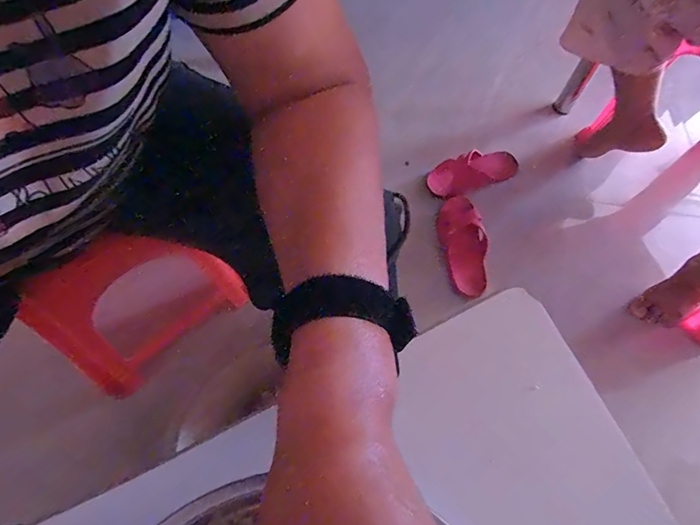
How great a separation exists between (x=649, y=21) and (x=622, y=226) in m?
0.60

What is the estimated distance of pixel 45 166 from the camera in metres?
0.23

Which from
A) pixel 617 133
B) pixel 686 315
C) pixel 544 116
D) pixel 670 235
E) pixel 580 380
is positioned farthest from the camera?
pixel 544 116

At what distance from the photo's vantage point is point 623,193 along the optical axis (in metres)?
0.97

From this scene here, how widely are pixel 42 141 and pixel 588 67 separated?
117.2 cm

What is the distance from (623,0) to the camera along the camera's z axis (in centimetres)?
61.6

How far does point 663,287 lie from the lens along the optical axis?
85.4cm

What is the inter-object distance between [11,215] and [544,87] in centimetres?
120.6

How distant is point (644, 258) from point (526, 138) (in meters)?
0.42

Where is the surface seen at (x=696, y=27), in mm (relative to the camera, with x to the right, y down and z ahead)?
(514, -348, 599)

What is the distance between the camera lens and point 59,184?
23.3cm

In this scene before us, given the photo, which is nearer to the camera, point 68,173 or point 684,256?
point 68,173

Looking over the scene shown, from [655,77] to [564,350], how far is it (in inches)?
28.13

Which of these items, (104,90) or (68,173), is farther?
(68,173)

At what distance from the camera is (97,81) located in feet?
0.65

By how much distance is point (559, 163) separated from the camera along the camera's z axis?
105.9 centimetres

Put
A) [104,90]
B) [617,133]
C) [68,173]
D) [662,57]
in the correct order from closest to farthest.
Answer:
[104,90], [68,173], [662,57], [617,133]

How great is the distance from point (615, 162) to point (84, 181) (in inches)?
40.86

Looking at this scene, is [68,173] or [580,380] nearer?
[68,173]

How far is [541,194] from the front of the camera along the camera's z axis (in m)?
1.11

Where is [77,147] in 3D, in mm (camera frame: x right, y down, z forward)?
(-138, -59, 222)

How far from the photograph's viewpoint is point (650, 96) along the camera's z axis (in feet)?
2.63

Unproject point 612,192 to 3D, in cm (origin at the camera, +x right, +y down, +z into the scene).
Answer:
(62.0, -16.6, 97.5)
